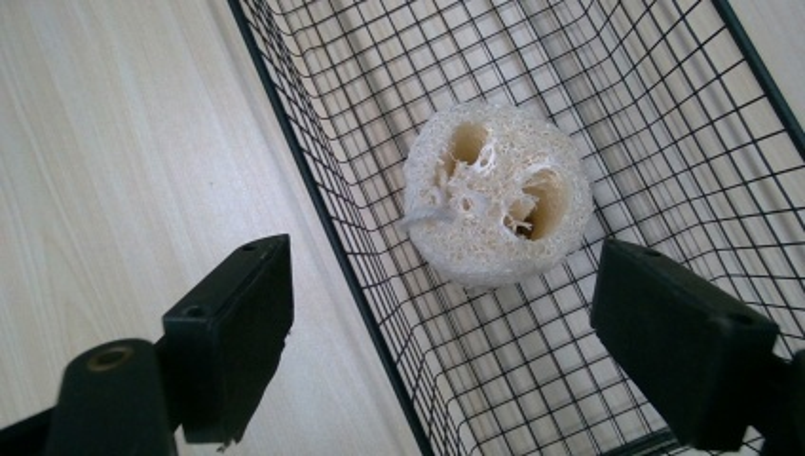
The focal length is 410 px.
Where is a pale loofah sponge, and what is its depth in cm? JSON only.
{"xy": [498, 200], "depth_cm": 12.7}
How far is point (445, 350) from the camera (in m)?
0.206
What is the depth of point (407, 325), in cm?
21.0
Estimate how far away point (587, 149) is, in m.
0.205
